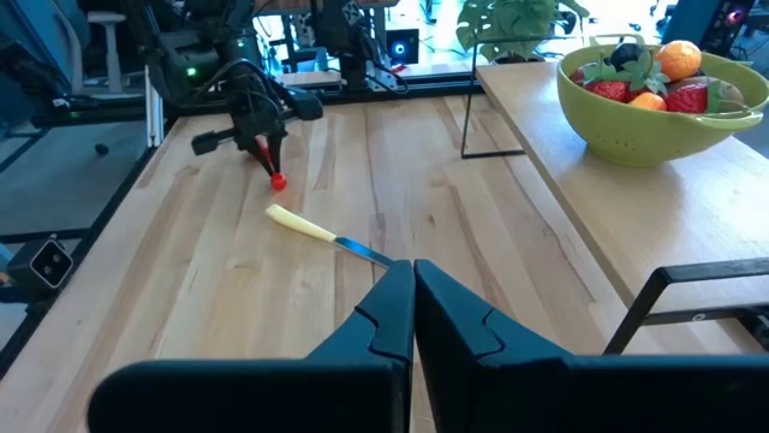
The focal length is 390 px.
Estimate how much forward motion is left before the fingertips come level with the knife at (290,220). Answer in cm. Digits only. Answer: 38.0
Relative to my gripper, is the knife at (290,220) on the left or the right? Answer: left
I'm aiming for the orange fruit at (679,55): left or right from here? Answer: right
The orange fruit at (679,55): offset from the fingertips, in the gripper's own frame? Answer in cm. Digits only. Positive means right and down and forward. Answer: (21.2, -6.6, 21.8)
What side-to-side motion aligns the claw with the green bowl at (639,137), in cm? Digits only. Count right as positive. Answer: 18.0
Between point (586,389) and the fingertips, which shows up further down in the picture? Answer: Point (586,389).
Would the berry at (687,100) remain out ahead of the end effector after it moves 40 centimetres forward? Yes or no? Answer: No.
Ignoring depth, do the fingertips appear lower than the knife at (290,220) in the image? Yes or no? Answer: Yes.
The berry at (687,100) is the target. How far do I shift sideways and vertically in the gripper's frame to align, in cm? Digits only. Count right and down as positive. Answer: (20.6, -3.6)
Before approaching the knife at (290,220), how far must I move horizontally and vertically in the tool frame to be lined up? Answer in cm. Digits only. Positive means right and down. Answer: (-13.1, 13.1)
